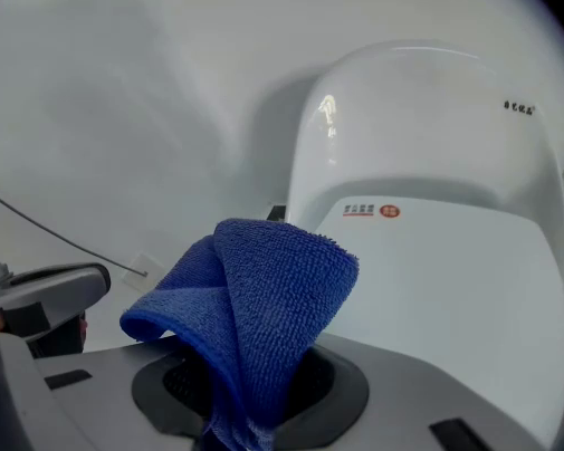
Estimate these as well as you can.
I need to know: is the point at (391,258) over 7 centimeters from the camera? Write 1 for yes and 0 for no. 1
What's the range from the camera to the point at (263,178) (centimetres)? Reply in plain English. Estimated at 76.6 centimeters.
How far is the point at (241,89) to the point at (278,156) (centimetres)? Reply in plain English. About 27.8 centimeters.
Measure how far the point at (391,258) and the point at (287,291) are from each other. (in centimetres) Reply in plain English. About 14.0 centimeters apart.
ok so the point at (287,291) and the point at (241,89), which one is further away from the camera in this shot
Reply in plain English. The point at (241,89) is farther.
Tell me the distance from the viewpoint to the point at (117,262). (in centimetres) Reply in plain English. Roughly 28.7 centimeters from the viewpoint.
